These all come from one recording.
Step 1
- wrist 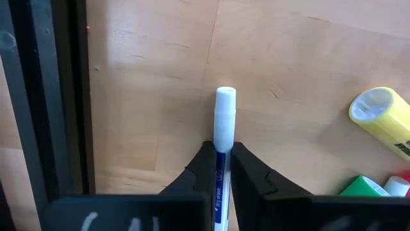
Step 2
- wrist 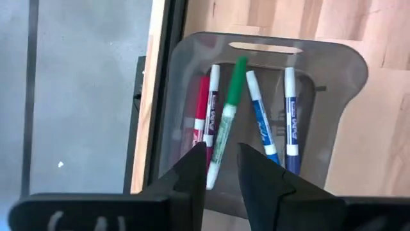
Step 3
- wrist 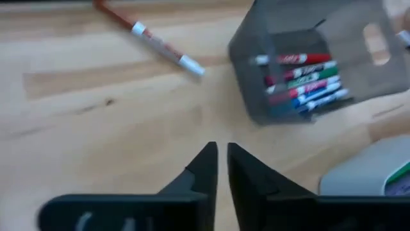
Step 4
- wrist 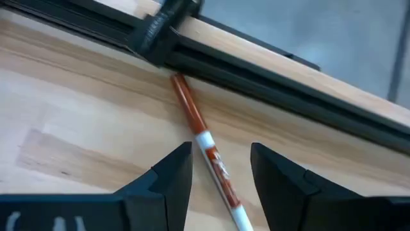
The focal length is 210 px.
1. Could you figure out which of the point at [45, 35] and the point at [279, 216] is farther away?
point at [45, 35]
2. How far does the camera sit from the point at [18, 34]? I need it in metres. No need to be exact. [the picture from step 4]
0.13
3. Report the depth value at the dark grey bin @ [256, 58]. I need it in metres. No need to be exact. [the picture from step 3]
0.22
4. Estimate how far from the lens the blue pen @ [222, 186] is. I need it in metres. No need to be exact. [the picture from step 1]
0.09
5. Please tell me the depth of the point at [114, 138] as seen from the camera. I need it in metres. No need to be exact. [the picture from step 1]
0.09
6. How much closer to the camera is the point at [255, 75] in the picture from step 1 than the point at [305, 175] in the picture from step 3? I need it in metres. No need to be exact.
0.18
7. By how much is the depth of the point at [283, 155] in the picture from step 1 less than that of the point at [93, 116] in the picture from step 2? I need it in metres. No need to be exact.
1.23
